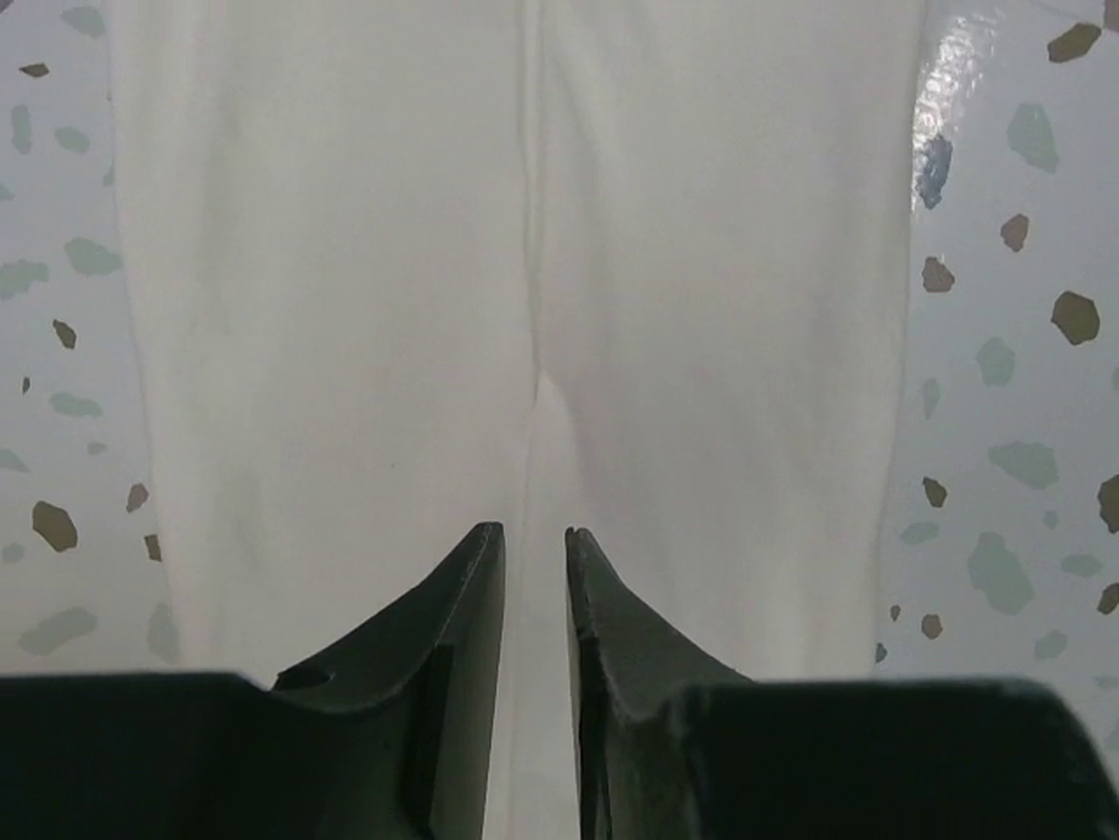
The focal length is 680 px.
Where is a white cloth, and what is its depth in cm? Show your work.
Location: (542, 266)
Edge pixels: (149, 420), (894, 420)
Size in the image = 894 - 149 = 745 px
Real size ≈ 23.9 cm
Depth = focal length · real size / size in the image = 680 · 23.9 / 745 = 21.8 cm
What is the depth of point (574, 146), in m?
0.201
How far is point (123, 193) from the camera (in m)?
0.213
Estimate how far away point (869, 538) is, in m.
0.212
